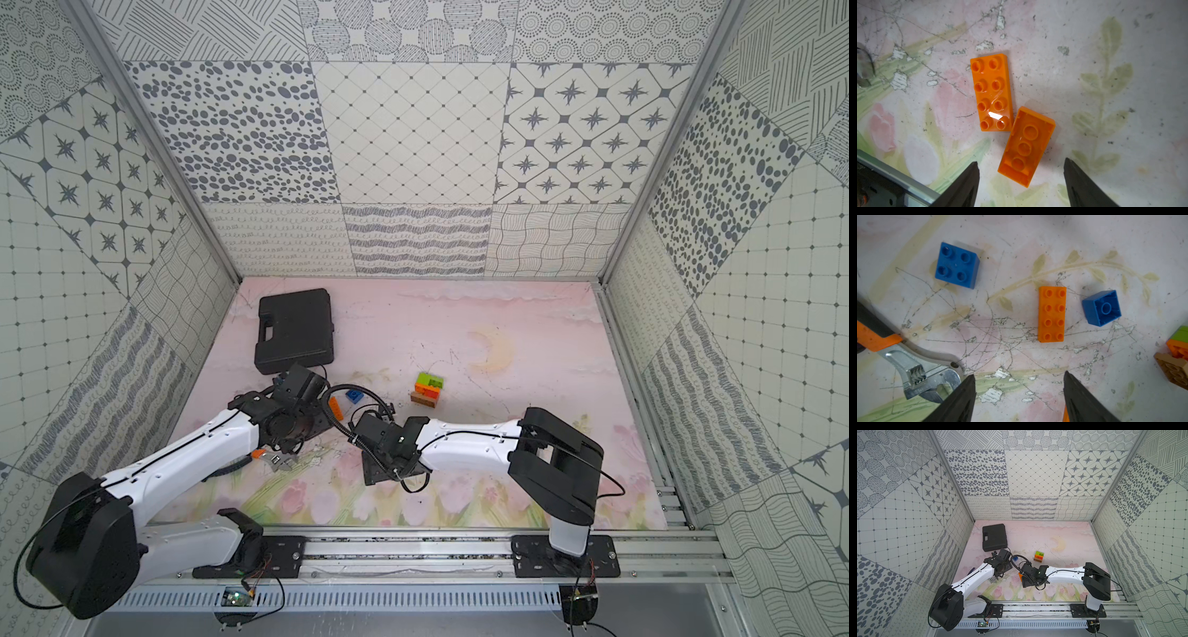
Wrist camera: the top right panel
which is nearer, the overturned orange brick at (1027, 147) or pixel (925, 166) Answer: The overturned orange brick at (1027, 147)
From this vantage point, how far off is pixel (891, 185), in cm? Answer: Around 17.3cm
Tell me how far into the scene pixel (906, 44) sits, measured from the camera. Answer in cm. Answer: Around 12.6cm
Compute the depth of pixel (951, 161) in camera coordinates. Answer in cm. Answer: Around 14.2cm
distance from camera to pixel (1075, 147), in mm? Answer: Around 104mm
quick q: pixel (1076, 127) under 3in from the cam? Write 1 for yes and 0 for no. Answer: 0
